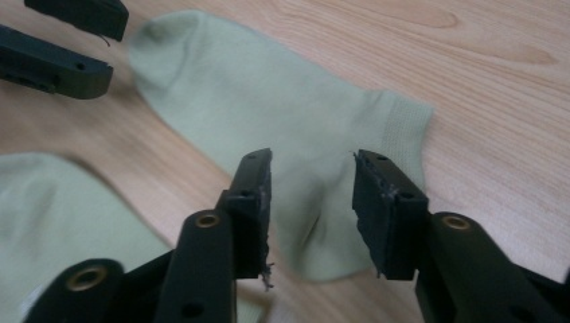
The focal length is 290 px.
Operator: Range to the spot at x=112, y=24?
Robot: roughly 6 inches
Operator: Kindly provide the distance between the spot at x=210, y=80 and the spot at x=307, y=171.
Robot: roughly 3 inches
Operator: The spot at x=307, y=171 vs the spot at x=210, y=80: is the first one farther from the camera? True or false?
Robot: false
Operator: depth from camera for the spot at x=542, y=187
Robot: roughly 5 inches
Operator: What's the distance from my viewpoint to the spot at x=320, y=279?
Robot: roughly 5 inches
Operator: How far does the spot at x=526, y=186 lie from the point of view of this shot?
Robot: roughly 5 inches
